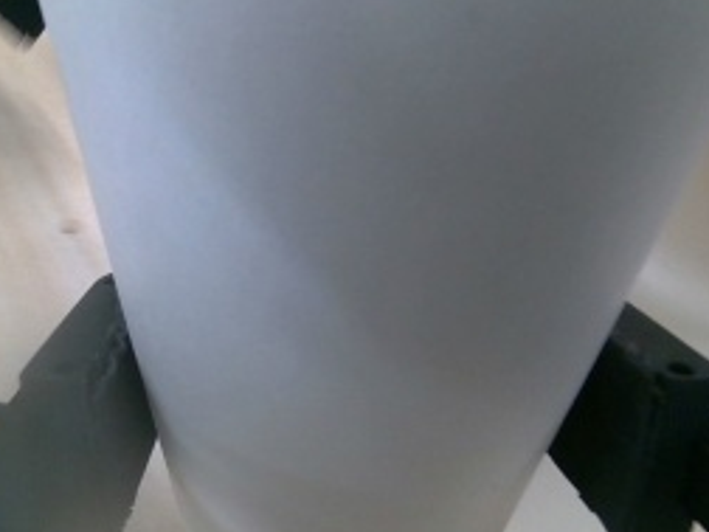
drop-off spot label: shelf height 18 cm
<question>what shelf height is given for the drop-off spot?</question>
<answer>the drop-off shelf height is 18 cm.</answer>
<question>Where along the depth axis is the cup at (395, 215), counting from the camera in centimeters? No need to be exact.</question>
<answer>4 centimeters.</answer>
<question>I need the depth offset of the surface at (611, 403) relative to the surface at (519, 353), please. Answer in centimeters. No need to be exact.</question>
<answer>2 centimeters.</answer>
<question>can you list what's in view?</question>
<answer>a smooth pale tapered object, dark gripper jaws, a light wood-look surface</answer>
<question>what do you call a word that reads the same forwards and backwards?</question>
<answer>it's called a palindrome.</answer>
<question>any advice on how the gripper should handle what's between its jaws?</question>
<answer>hold it gently and evenly from both sides so it doesn't get squashed or slip.</answer>
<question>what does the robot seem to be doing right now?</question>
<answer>gripping something</answer>
